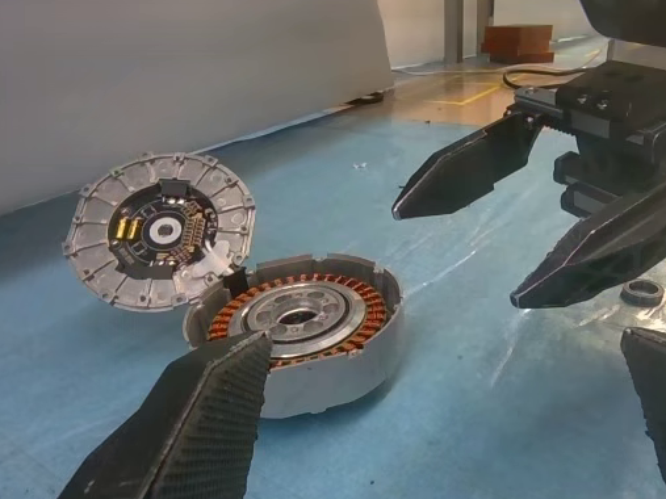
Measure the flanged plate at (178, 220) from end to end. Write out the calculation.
Real size ≈ 8.8 cm
Opposite edges: (83, 279), (242, 182)
Apparent size = sqrt((242 - 83)^2 + (279 - 182)^2) = 186 px
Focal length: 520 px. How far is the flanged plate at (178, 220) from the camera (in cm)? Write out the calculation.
Depth = focal length * real size / apparent size = 520 * 8.8 / 186 = 24.6 cm
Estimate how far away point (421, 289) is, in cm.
29.1
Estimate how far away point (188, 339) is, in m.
0.211
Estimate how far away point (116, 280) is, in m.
0.243
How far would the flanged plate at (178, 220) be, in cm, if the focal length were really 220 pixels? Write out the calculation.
Depth = focal length * real size / apparent size = 220 * 8.8 / 186 = 10.4 cm
